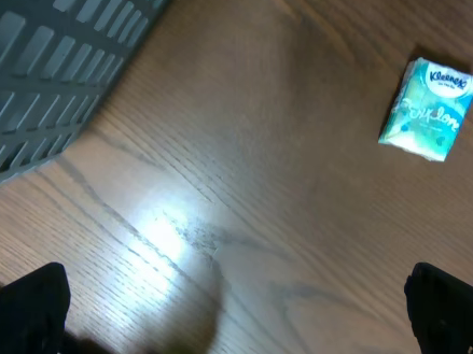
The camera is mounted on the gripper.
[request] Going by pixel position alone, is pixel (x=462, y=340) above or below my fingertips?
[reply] below
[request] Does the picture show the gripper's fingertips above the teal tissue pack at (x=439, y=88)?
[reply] no
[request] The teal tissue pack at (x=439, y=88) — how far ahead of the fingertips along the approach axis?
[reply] about 8.2 in
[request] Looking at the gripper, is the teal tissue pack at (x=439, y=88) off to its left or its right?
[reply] right
